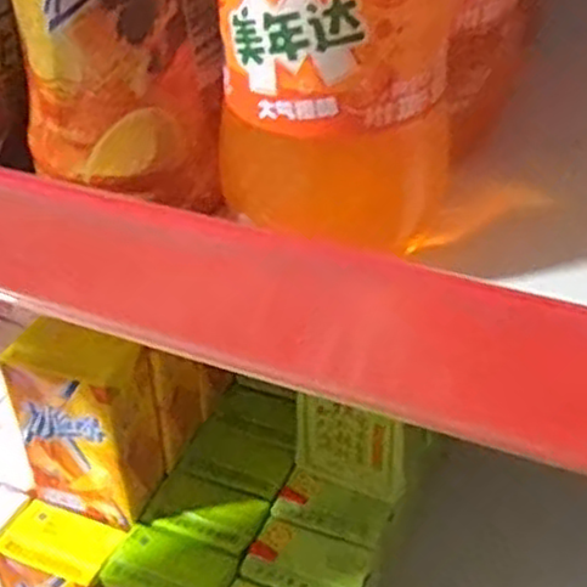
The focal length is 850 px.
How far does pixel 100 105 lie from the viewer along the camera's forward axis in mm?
235

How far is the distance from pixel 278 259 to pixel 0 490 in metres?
0.335

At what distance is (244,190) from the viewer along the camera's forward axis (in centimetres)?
24.0

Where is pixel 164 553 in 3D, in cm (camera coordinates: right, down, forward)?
(-6.9, 14.0, 44.9)

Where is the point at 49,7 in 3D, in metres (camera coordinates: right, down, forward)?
(-0.063, -0.073, 0.221)

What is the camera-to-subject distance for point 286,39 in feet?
0.644

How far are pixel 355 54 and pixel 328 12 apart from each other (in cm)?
1.1

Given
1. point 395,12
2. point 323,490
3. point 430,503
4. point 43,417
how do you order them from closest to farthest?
point 395,12 → point 43,417 → point 323,490 → point 430,503

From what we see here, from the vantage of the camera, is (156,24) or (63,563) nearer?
(156,24)

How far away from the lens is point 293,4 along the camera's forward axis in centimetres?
18.9

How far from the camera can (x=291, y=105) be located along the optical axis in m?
0.206

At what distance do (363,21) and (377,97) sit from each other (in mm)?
19

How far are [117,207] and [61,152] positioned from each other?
2.5cm

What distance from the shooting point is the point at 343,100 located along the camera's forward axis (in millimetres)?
202

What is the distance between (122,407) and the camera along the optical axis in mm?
431

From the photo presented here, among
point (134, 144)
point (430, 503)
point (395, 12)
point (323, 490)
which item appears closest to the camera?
point (395, 12)

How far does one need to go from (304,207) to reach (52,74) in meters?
0.077

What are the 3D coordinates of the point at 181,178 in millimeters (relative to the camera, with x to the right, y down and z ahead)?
(-32, -33, 248)

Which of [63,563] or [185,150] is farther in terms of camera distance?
[63,563]

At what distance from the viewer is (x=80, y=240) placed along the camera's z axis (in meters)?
0.248

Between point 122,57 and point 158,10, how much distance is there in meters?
0.015

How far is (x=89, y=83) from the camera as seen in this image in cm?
23.2

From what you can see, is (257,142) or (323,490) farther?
(323,490)
